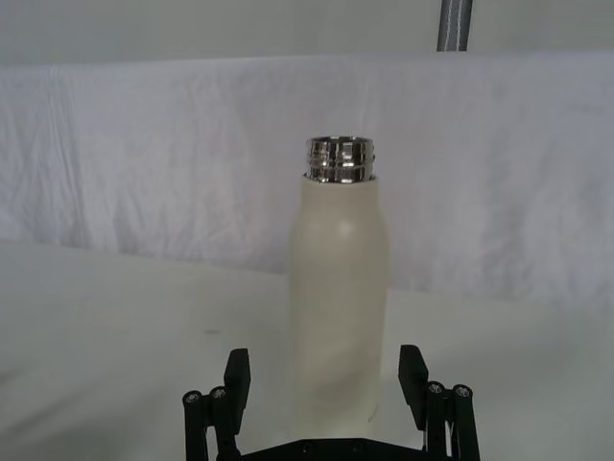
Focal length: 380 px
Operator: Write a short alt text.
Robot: Open cream bottle standing in front of a robot gripper.
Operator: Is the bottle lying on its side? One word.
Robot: No
Operator: how far is the spot at (464, 351) from the thermos at (338, 288) in real life
Robot: 10.0 in
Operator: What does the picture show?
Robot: A cream bottle with a shiny metal neck stands upright on a pale surface between two black gripper fingers, with a white cloth behind it.
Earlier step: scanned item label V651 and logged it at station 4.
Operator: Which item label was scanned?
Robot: Label V651
